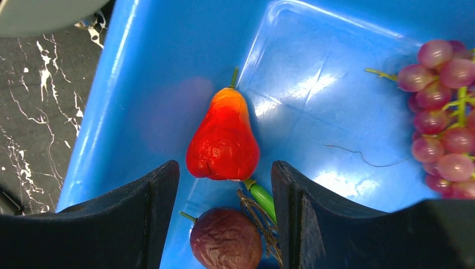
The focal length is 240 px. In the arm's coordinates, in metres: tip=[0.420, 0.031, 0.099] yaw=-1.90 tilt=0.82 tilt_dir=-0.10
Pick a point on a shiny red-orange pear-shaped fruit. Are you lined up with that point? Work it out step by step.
Shiny red-orange pear-shaped fruit: at (223, 153)
Going straight down, the gripper lands at: (232, 158)
Error right in the picture: about -0.005 m
Error up in the picture: about 0.003 m
Picture right, in the arm's axes = (cos(yaw), sin(yaw)) = (cos(-1.90), sin(-1.90)) = (-0.323, -0.946)
Picture up, in the arm's axes = (-sin(yaw), cos(yaw)) = (0.946, -0.323)
Move = error right * picture right + error up * picture up = -0.005 * (-0.323, -0.946) + 0.003 * (0.946, -0.323) = (0.004, 0.004) m
Goal = tip + move = (0.420, 0.031) + (0.004, 0.004) = (0.424, 0.035) m
Length of the move = sqrt(0.004^2 + 0.004^2) = 0.006 m
Lined up (within 0.02 m)? 0.006 < 0.02, so yes
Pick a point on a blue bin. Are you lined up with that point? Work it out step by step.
Blue bin: at (302, 46)
Going straight down, the gripper lands at: (232, 158)
Error right in the picture: about 0.049 m
Error up in the picture: about 0.089 m
Picture right, in the arm's axes = (cos(yaw), sin(yaw)) = (cos(-1.90), sin(-1.90)) = (-0.323, -0.946)
Picture up, in the arm's axes = (-sin(yaw), cos(yaw)) = (0.946, -0.323)
Move = error right * picture right + error up * picture up = 0.049 * (-0.323, -0.946) + 0.089 * (0.946, -0.323) = (0.068, -0.075) m
Goal = tip + move = (0.420, 0.031) + (0.068, -0.075) = (0.488, -0.044) m
Length of the move = sqrt(0.068^2 + (-0.075)^2) = 0.101 m
Lined up (within 0.02 m)? 0.101 >= 0.02, so no
